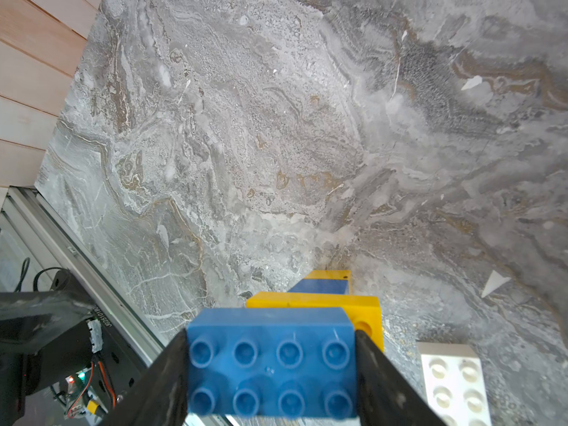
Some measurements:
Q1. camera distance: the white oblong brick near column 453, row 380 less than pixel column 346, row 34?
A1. Yes.

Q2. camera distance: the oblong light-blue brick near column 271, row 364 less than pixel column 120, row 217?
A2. Yes.

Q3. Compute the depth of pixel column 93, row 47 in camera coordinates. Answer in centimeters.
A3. 33.4 centimeters.

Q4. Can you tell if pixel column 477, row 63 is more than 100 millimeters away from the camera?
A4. Yes.

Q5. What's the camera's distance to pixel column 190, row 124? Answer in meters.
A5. 0.264 meters.

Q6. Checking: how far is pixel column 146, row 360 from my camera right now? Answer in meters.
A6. 0.257 meters.

